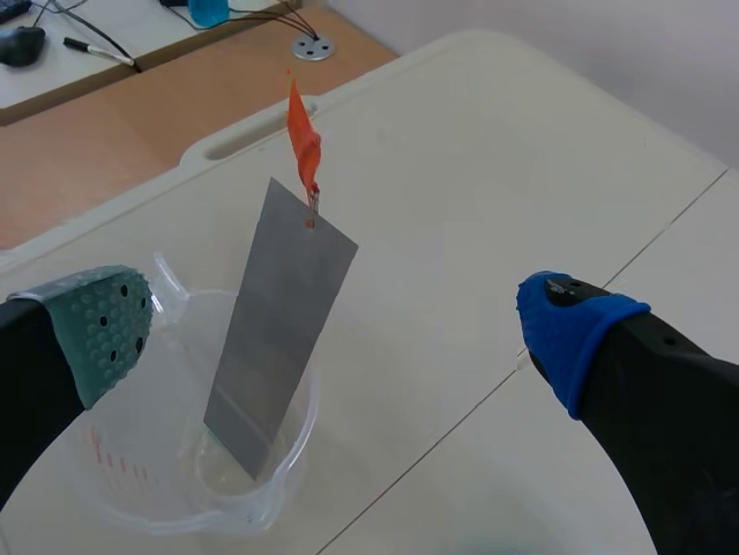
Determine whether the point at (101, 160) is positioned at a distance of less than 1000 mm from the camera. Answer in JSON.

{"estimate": true}

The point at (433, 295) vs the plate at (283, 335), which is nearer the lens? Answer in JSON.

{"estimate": "plate at (283, 335)"}

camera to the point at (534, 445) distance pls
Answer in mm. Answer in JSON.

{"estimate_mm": 244}

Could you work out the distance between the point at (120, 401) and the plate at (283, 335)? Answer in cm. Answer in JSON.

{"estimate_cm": 13.5}

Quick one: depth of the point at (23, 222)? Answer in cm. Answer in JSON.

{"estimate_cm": 57.9}

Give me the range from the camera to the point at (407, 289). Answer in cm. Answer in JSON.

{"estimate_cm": 29.4}

